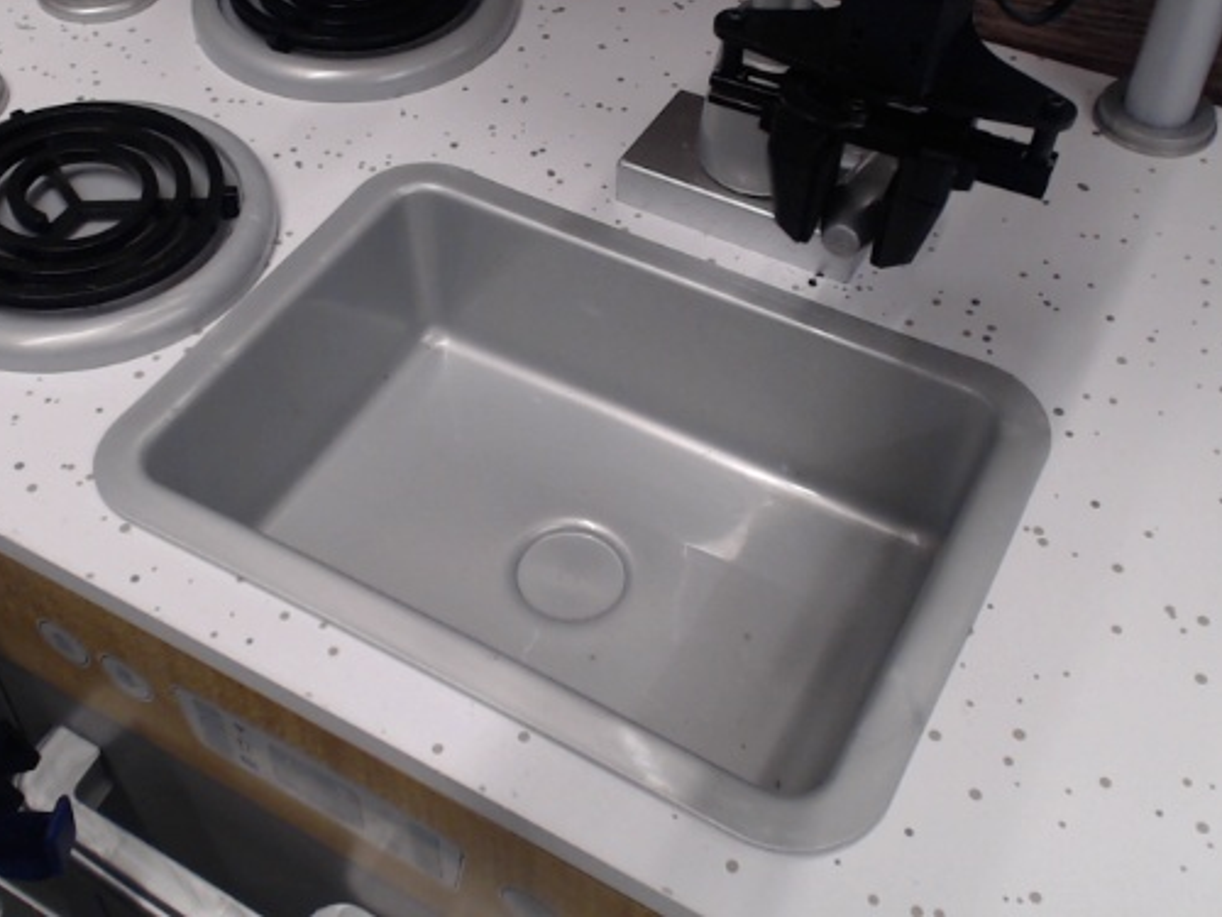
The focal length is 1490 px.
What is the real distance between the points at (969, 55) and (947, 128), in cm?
2.2
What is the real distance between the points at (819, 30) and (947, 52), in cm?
3.7
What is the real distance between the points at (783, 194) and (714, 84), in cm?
3.9
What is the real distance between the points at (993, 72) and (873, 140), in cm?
3.8
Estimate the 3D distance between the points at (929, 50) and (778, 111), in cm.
5.0
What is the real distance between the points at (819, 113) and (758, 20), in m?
0.032
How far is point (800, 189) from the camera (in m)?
0.447
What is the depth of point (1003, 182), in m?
0.423
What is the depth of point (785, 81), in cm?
43.3
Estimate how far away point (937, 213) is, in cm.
43.0
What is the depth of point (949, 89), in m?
0.411
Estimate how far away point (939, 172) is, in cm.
41.9
